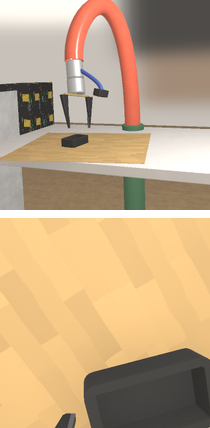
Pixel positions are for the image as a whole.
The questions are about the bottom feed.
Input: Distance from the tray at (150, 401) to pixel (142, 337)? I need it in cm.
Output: roughly 5.1cm
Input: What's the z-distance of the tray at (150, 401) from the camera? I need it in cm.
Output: roughly 16.8cm
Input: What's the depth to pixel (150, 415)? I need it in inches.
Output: roughly 6.7in
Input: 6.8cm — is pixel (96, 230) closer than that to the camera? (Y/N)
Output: N
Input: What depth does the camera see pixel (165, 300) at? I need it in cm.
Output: roughly 16.1cm
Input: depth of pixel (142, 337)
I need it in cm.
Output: roughly 16.3cm
